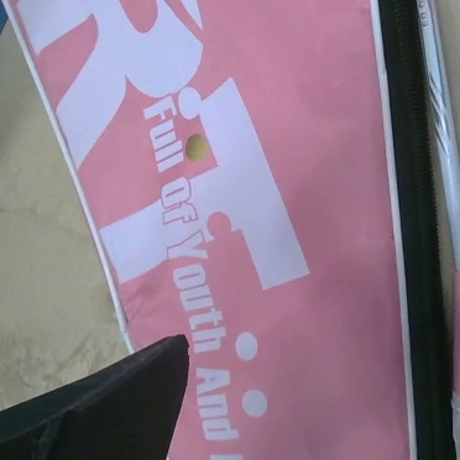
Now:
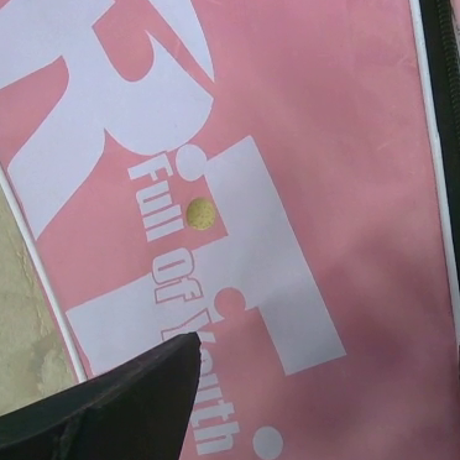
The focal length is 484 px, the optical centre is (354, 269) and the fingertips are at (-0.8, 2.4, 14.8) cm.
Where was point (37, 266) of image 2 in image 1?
[79, 193]
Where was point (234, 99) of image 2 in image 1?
[218, 45]
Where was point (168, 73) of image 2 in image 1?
[169, 24]
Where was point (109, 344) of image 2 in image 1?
[130, 257]
